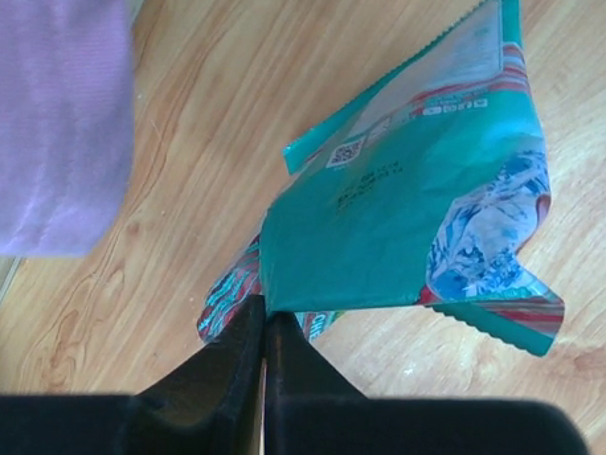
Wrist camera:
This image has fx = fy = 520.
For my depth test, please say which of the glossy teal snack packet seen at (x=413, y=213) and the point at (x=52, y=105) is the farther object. glossy teal snack packet seen at (x=413, y=213)
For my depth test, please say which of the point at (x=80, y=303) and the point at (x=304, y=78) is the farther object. point at (x=80, y=303)
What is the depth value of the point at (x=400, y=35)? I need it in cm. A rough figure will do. 27
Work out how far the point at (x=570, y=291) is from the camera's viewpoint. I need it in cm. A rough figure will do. 27
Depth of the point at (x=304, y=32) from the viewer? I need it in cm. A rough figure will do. 28
